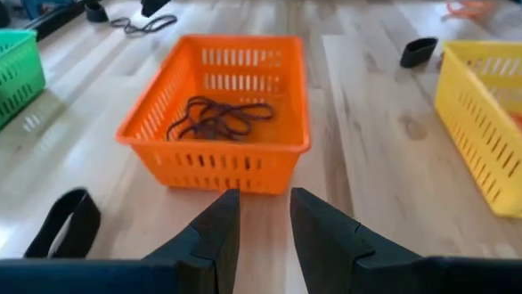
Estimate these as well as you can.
Taken left-right from the claw, the orange basket at (223, 115) is located 1.1 in to the left.
Along the tool axis, the orange basket at (223, 115) sits beyond the tool tip by 6.4 in.
